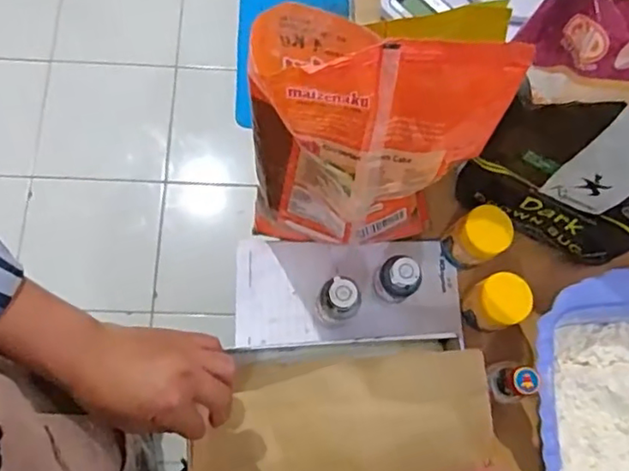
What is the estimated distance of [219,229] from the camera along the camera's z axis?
1471mm

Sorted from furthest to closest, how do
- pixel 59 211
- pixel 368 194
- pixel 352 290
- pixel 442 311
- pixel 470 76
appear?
pixel 59 211, pixel 442 311, pixel 352 290, pixel 368 194, pixel 470 76

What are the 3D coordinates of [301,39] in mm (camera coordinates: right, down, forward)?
(-8, -123, 374)

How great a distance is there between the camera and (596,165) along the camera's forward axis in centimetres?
46.0

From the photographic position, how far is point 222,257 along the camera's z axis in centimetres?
148.6

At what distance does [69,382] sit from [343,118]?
9.89 inches

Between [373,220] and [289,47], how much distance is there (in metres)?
0.174

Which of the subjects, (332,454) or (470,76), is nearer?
(470,76)

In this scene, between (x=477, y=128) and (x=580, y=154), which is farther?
(x=580, y=154)

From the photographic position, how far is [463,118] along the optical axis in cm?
37.9

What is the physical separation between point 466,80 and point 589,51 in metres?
0.172

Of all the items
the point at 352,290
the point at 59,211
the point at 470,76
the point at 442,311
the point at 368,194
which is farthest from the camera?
the point at 59,211

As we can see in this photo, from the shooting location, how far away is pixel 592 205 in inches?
19.50

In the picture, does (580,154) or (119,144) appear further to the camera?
(119,144)

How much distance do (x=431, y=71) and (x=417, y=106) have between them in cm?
2.5

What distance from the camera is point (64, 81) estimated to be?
1472 millimetres

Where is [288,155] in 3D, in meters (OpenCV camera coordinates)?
(-0.020, -0.061, 0.454)

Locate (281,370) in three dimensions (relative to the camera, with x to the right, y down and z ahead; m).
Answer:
(-0.029, 0.118, 0.522)

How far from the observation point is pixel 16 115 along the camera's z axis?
1.489 metres

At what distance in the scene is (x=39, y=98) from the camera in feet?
4.851

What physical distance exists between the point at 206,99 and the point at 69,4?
484 mm

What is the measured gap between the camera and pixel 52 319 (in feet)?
1.313
